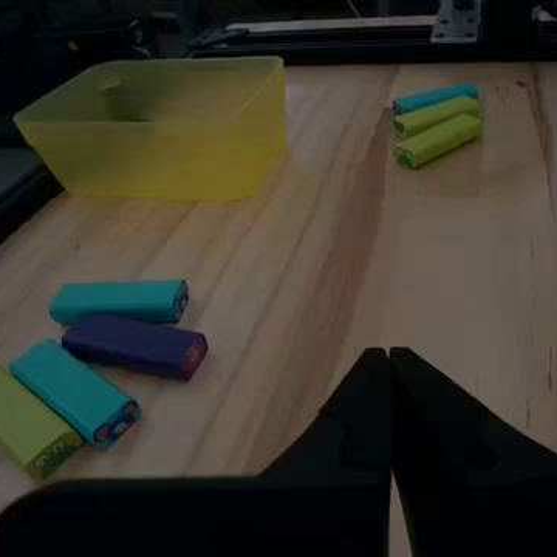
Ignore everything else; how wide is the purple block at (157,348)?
approximately 2.5 centimeters
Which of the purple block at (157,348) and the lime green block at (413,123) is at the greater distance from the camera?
the lime green block
